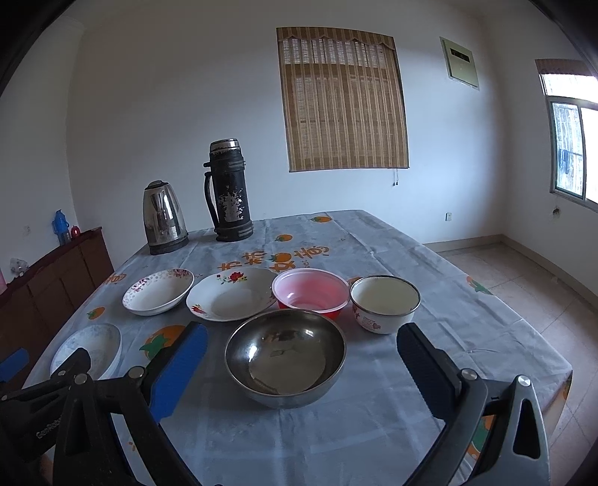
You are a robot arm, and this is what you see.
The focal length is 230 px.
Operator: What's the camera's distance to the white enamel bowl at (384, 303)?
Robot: 35.5 cm
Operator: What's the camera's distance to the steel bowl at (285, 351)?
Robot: 24.6 cm
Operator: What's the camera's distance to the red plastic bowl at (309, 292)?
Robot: 38.3 cm
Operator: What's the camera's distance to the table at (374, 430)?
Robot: 17.3 cm
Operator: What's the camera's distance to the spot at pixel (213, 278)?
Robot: 44.5 cm
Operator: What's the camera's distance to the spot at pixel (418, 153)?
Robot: 194.7 cm
